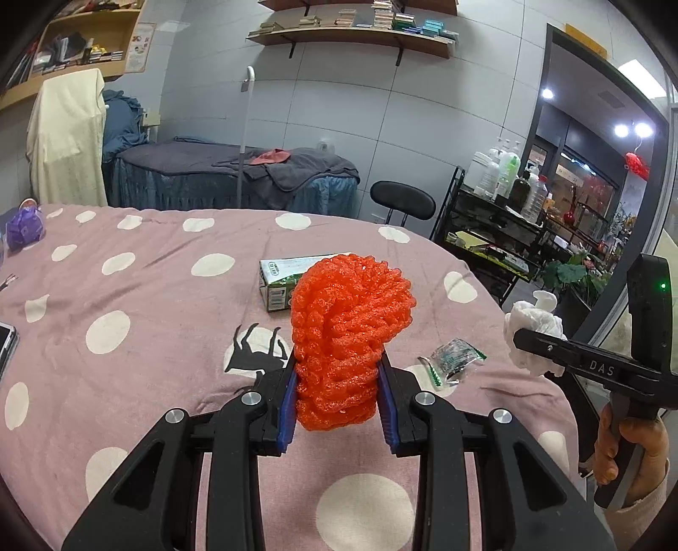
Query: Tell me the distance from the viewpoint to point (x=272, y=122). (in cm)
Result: ~138.0 centimeters
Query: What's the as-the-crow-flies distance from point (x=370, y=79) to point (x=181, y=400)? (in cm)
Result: ~150.1 centimeters
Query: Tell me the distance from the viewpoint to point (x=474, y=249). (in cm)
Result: ~69.7 centimeters
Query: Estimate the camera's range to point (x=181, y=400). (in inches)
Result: ~7.0 inches
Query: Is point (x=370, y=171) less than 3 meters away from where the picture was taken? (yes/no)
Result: yes
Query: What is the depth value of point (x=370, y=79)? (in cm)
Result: ~105.3 centimeters
